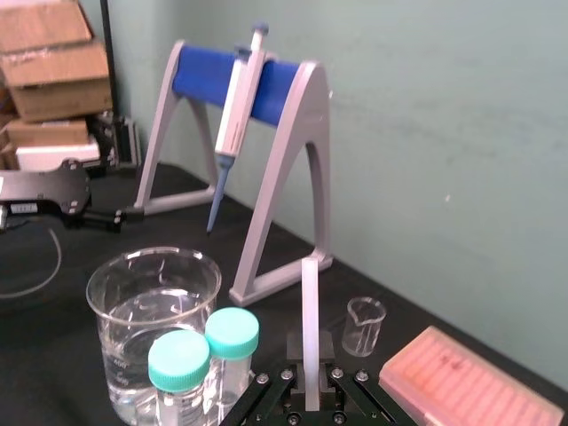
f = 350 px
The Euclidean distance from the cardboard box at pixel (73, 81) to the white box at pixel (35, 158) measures 38 cm.
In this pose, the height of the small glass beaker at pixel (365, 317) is 5 cm.
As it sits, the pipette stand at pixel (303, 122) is 26 cm tall.
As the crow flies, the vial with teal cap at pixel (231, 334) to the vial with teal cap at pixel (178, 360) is 3 cm.
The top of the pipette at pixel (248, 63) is 28 cm above the tabletop.
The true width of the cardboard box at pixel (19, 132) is 10 cm.
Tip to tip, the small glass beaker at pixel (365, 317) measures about 6 cm.
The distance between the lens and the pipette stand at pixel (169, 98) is 54 cm.
